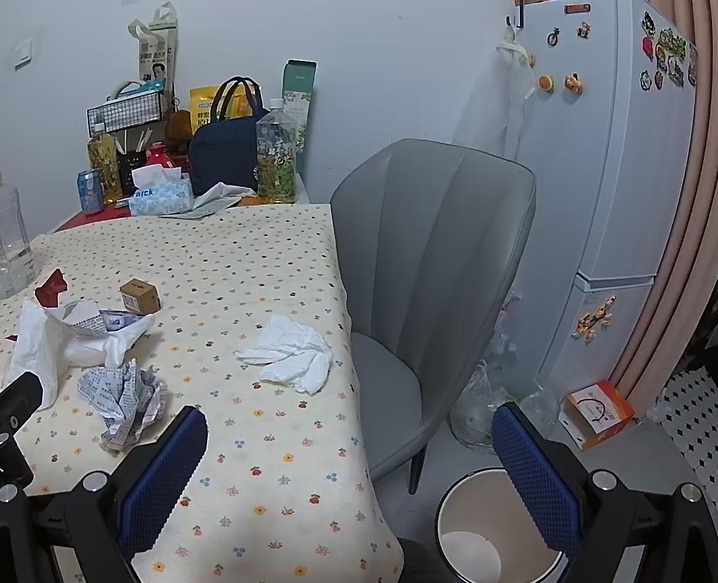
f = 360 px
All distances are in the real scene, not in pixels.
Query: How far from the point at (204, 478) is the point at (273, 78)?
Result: 111.0 cm
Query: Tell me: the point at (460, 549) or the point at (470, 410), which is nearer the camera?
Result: the point at (460, 549)
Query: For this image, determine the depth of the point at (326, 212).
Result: 70.4 cm
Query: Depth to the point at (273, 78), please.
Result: 96.6 cm
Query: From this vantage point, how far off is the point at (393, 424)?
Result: 63.1 cm
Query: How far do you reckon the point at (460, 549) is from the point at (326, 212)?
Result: 76.8 cm
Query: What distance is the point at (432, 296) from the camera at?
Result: 70.4 cm
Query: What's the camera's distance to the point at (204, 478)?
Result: 21.3 cm
